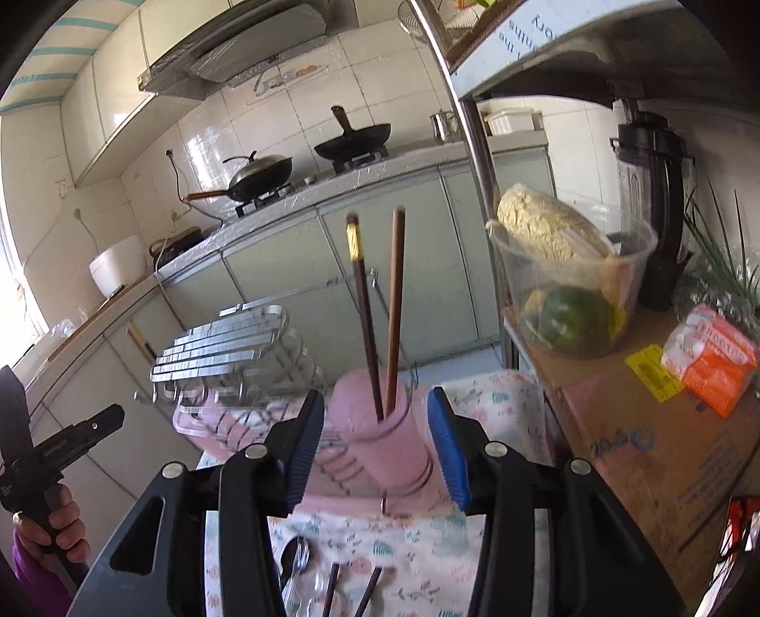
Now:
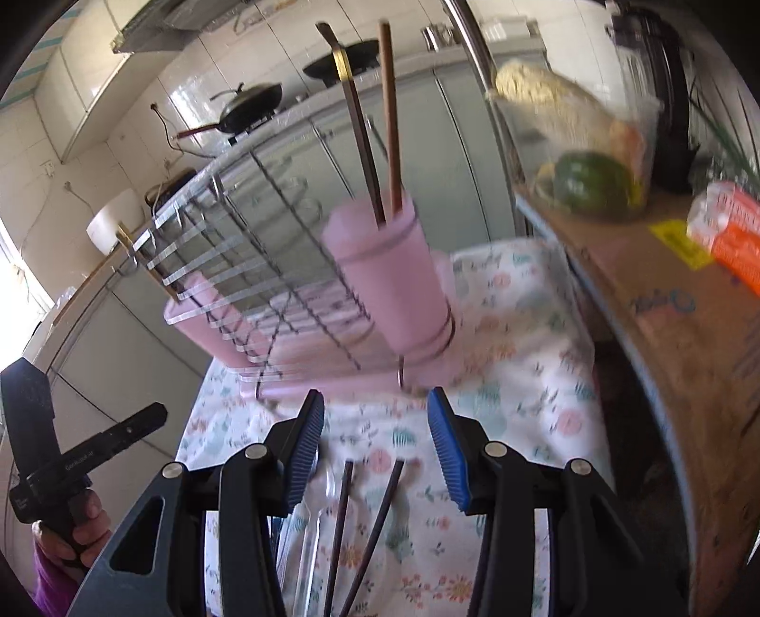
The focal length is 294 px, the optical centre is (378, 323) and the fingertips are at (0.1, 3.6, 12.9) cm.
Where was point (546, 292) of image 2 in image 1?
[518, 431]
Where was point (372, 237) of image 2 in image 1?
[371, 429]
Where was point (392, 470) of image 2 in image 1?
[372, 574]
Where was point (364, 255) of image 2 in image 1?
[364, 440]
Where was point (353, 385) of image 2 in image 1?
[342, 504]
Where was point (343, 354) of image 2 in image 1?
[336, 485]
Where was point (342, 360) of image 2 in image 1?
[334, 487]
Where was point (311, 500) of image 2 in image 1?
[302, 590]
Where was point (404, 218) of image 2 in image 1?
[398, 413]
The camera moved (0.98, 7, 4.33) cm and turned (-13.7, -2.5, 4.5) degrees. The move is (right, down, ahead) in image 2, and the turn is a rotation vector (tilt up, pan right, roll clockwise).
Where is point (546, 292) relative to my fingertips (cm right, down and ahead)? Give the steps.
Match in image 1: (518, 431)
Lens distortion: too large to triangulate
Depth by eye ≈ 25.4 cm
Right of the camera ≈ 16.6 cm
Down from the camera ≈ -3.1 cm
From the fingertips = (right, down, depth) - fingertips = (16.6, -3.1, 25.4) - (0.1, 3.6, 12.9) = (16.5, -6.7, 12.5) cm
If I closed now, would that point be between the fingertips? no
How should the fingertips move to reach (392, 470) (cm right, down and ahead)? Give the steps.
Match in image 1: (372, 574)
Lens distortion: too large to triangulate
Depth by eye ≈ 21.7 cm
Right of the camera ≈ 1.2 cm
Down from the camera ≈ 12.0 cm
From the fingertips = (right, down, depth) - fingertips = (1.2, 12.0, 21.7) - (0.1, 3.6, 12.9) = (1.1, 8.4, 8.8) cm
If I closed now, would that point be between the fingertips? no
